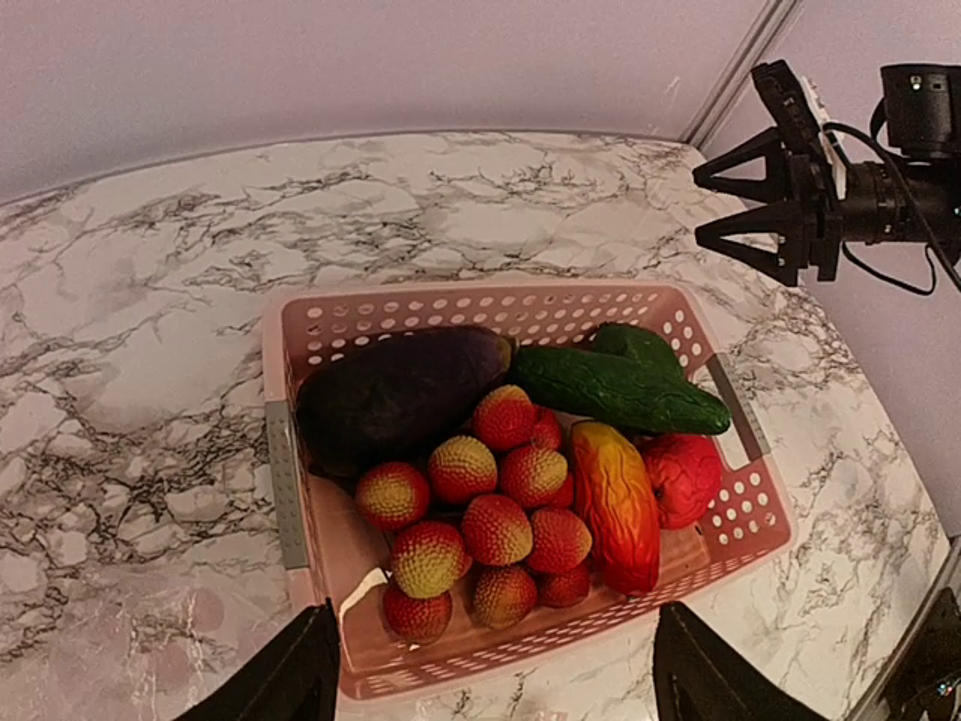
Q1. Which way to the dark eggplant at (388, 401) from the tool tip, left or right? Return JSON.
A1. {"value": "left"}

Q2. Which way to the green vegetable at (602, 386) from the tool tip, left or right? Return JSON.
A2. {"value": "right"}

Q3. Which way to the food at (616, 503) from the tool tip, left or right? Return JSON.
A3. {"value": "right"}

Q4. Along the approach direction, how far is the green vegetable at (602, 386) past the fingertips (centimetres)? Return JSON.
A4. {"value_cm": 20.8}

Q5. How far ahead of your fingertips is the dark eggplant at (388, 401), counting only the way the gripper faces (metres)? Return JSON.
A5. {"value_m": 0.165}

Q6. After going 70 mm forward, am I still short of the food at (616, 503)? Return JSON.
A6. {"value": true}

